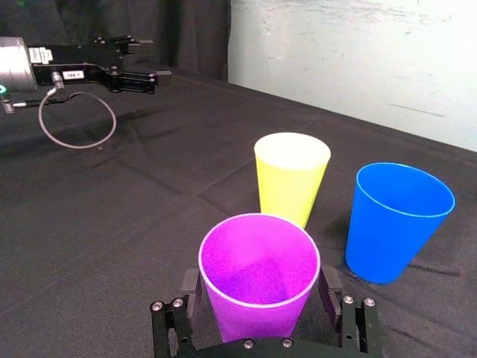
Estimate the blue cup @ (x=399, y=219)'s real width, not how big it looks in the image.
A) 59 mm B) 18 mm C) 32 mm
A

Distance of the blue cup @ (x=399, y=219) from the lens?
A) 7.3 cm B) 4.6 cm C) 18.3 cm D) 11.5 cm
C

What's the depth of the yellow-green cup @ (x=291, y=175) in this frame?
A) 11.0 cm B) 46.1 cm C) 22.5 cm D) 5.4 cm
C

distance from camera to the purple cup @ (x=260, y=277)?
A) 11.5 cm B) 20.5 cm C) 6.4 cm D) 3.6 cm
B

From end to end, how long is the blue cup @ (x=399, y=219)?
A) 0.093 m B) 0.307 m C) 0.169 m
A

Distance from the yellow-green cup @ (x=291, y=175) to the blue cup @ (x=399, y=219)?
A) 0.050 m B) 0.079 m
B

